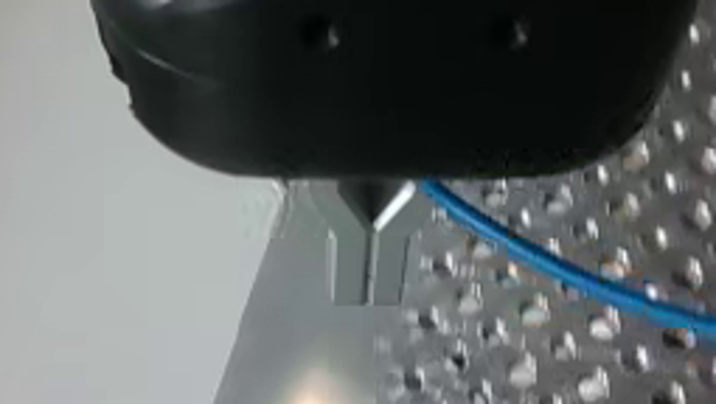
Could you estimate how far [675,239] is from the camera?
26.7 centimetres

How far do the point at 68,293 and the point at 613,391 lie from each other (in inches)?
7.58

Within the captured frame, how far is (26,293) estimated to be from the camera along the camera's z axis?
12.36 inches

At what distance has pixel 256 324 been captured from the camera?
0.920ft

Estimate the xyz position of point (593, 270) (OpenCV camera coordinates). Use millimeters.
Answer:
(72, 21, 267)

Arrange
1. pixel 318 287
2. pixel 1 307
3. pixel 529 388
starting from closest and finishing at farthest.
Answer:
1. pixel 529 388
2. pixel 318 287
3. pixel 1 307

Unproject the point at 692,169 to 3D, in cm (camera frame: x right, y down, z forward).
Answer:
(10.5, -1.0, 27.7)

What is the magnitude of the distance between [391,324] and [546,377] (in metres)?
0.05

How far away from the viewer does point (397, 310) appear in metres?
0.27

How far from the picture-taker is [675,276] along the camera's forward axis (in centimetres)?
26.1

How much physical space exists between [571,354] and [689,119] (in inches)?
3.52

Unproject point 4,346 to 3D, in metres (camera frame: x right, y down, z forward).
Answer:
(-0.129, 0.053, 0.303)

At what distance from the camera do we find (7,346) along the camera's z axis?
0.30m

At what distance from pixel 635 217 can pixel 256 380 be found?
0.13 meters

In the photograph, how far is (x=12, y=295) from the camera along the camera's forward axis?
12.39 inches

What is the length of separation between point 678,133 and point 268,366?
0.15m

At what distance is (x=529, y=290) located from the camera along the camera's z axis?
0.27 meters

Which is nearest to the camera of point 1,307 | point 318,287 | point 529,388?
point 529,388

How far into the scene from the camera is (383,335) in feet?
0.89

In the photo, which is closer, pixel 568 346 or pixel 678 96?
pixel 568 346

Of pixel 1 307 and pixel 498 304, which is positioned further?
pixel 1 307

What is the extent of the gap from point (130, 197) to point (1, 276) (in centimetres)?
5.8

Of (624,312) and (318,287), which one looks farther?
(318,287)
